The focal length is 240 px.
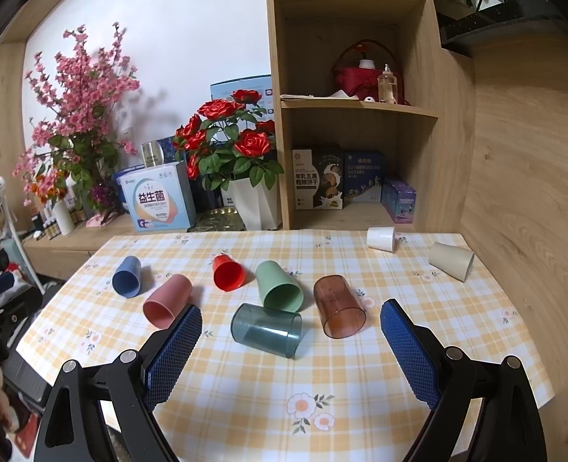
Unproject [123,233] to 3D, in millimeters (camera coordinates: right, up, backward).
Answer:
(-684, -2, -854)

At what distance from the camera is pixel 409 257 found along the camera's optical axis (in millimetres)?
528

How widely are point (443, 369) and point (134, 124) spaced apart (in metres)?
1.304

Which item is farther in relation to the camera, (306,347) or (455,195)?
(455,195)

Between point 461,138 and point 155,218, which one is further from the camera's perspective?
point 155,218

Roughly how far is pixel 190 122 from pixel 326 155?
17.49 inches

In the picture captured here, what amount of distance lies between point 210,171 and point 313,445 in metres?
0.612

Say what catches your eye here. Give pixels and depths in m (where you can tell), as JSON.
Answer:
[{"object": "potted rose plant", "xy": [231, 148], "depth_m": 0.556}, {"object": "smoky teal cup", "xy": [266, 330], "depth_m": 0.308}, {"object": "green cup", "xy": [279, 286]}]

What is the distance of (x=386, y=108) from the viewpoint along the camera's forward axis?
19.13 inches

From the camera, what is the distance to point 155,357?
2.70 inches

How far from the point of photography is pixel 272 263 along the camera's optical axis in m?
0.457

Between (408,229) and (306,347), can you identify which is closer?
(306,347)

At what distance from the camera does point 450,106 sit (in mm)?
448

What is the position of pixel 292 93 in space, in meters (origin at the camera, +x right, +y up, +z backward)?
(0.028, 0.509, -0.782)

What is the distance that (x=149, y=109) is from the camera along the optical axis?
883mm

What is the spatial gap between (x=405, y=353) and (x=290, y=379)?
26.8 centimetres

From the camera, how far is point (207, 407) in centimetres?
25.0

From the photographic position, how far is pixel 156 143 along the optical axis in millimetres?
781
